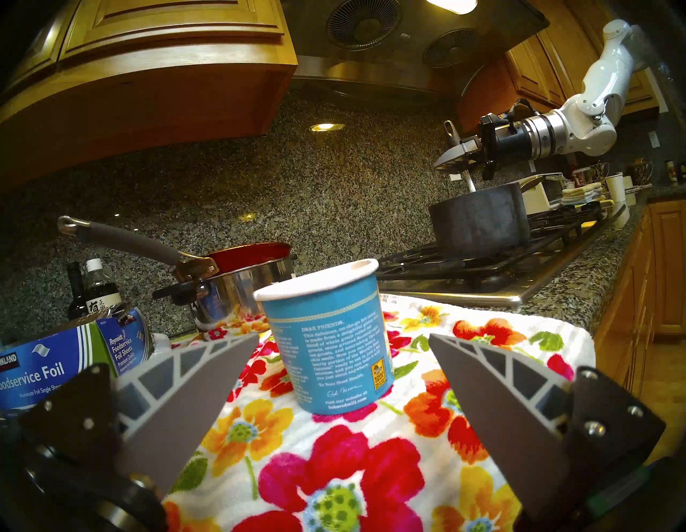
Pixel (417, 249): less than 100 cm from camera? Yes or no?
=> Yes.
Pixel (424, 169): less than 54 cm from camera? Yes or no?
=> No.
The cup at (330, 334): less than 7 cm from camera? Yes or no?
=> No.
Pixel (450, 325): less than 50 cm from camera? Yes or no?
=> Yes.
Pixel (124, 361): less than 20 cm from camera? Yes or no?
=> No.
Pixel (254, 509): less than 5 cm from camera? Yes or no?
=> No.
